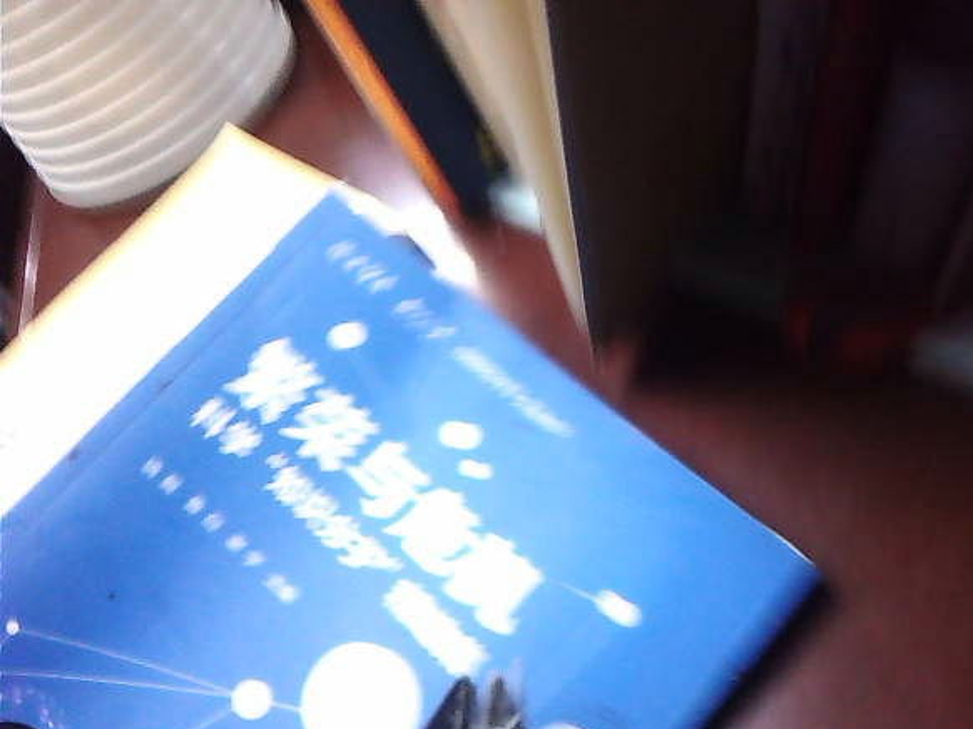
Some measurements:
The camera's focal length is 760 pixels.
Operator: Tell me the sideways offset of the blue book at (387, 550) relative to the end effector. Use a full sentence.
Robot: With respect to the gripper tips, the lateral displacement of the blue book at (387, 550) is 3.8 centimetres left.
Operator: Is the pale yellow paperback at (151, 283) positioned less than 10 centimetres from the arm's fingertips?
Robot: No
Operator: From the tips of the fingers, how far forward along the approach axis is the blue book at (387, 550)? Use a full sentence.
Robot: The forward distance from the fingertips along the gripper's axis to the blue book at (387, 550) is 10.0 centimetres.
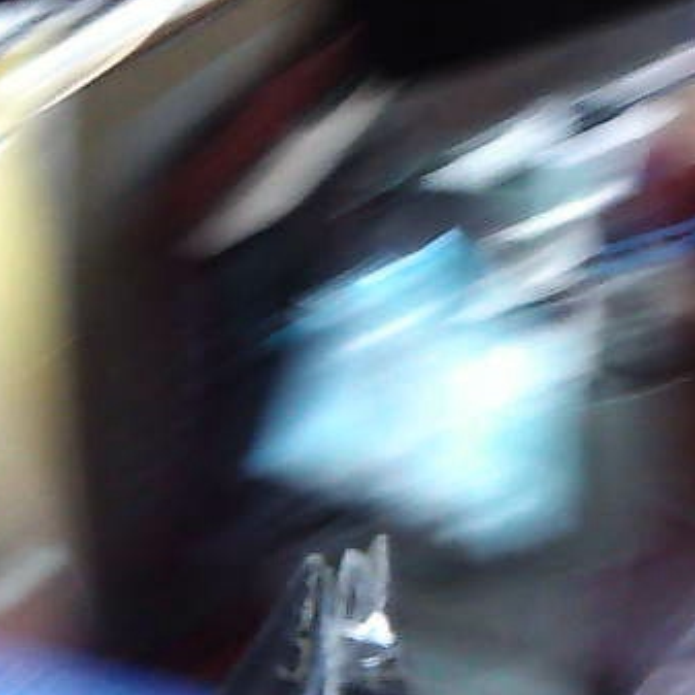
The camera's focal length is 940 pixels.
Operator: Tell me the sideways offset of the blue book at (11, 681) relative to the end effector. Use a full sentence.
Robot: With respect to the gripper tips, the lateral displacement of the blue book at (11, 681) is 18.8 centimetres left.
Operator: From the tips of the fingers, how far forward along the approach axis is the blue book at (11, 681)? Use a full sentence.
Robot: The forward distance from the fingertips along the gripper's axis to the blue book at (11, 681) is 20.1 centimetres.
